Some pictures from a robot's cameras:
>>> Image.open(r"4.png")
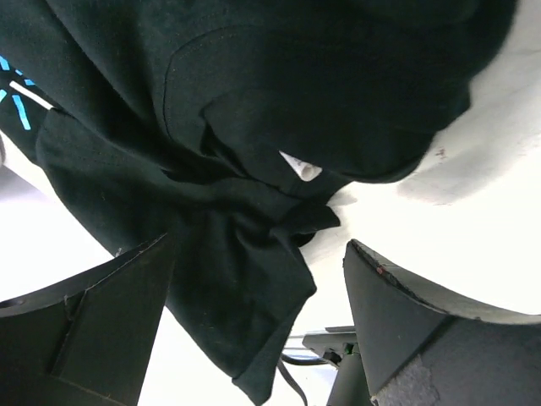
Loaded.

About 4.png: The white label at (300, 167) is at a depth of 0.137 metres.
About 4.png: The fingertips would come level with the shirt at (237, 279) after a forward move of 0.014 metres.
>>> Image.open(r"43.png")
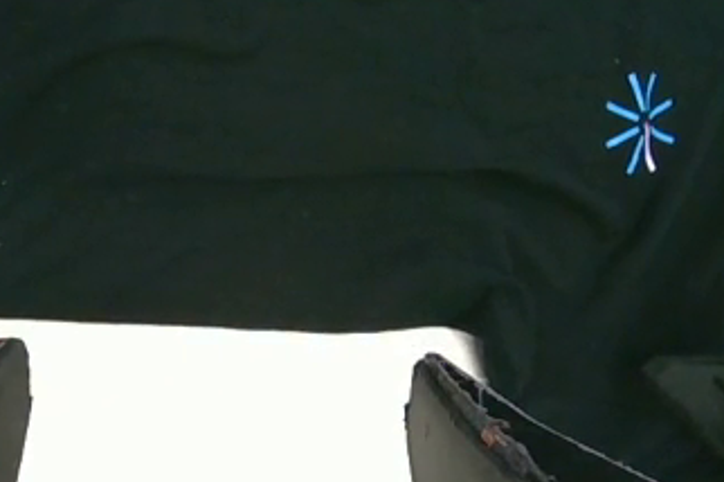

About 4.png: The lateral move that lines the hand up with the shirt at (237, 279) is 0.015 metres to the left.
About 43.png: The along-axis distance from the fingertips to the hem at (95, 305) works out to 0.116 metres.
